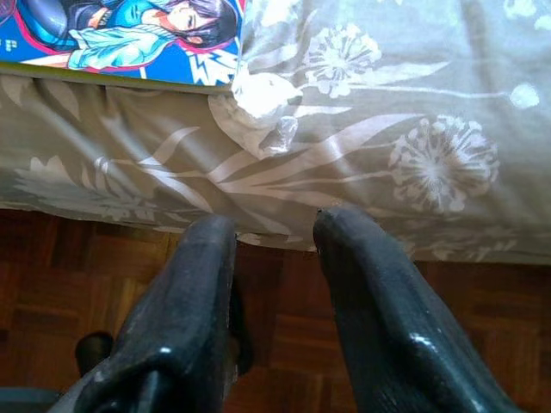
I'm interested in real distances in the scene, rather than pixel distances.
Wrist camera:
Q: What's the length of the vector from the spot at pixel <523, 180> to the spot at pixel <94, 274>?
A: Looks like 77 cm.
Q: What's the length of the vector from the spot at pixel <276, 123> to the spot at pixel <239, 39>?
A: Looks like 7 cm.
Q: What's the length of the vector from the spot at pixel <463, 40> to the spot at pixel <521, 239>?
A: Looks like 20 cm.
